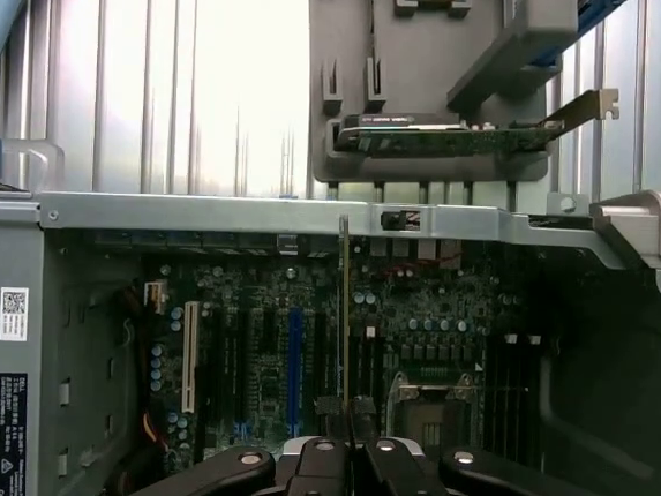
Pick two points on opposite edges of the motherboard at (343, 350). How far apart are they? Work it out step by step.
Physical span: about 27.9 cm
Opposite edges: (149, 363), (492, 341)
Span in pixels = sqrt((492 - 149)^2 + (363 - 341)^2) = 344 px
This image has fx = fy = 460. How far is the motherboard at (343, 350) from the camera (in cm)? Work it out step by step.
Distance from the camera = focal length * physical span / span in pixels = 460 * 27.9 / 344 = 37.3 cm
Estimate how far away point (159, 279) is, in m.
0.362
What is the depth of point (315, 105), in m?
0.386
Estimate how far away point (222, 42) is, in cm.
38.7
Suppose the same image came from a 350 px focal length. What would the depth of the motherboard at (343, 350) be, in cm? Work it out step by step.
Distance from the camera = focal length * physical span / span in pixels = 350 * 27.9 / 344 = 28.4 cm
